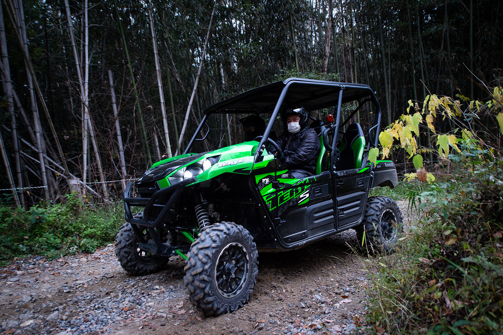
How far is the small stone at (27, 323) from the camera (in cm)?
235.4
